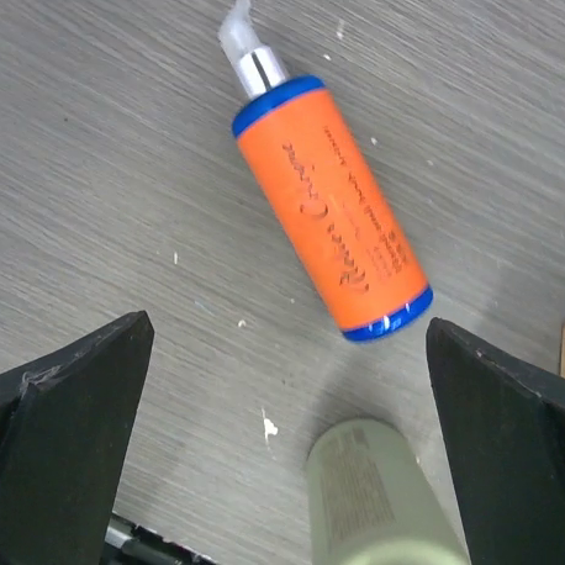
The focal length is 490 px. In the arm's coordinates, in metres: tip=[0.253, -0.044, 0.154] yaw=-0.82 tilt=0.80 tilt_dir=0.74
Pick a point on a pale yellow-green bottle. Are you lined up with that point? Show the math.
Pale yellow-green bottle: at (375, 515)
Spot straight below the gripper: (287, 279)
Offset right in the picture ≈ 0.038 m
Offset up in the picture ≈ -0.090 m
Picture right, in the arm's axes = (cos(yaw), sin(yaw)) = (cos(-0.82), sin(-0.82)) = (0.682, -0.731)
Picture up, in the arm's axes = (-sin(yaw), cos(yaw)) = (0.731, 0.682)
Move = offset right × picture right + offset up × picture up = 0.038 × (0.682, -0.731) + (-0.090) × (0.731, 0.682) = (-0.040, -0.089) m
Goal = tip + move = (0.253, -0.044) + (-0.040, -0.089) = (0.213, -0.133) m
Distance to move = √((-0.040)² + (-0.089)²) = 0.098 m
Lined up (within 0.02 m)? 0.098 ≥ 0.02, so no
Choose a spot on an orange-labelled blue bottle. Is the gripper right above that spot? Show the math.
Orange-labelled blue bottle: at (299, 148)
Spot straight below the gripper: (287, 279)
Offset right in the picture ≈ 0.005 m
Offset up in the picture ≈ 0.068 m
Picture right, in the arm's axes = (cos(yaw), sin(yaw)) = (cos(-0.82), sin(-0.82)) = (0.682, -0.731)
Picture up, in the arm's axes = (-sin(yaw), cos(yaw)) = (0.731, 0.682)
Move = offset right × picture right + offset up × picture up = 0.005 × (0.682, -0.731) + 0.068 × (0.731, 0.682) = (0.053, 0.043) m
Goal = tip + move = (0.253, -0.044) + (0.053, 0.043) = (0.306, -0.001) m
Distance to move = √(0.053² + 0.043²) = 0.068 m
Lined up (within 0.02 m)? 0.068 ≥ 0.02, so no
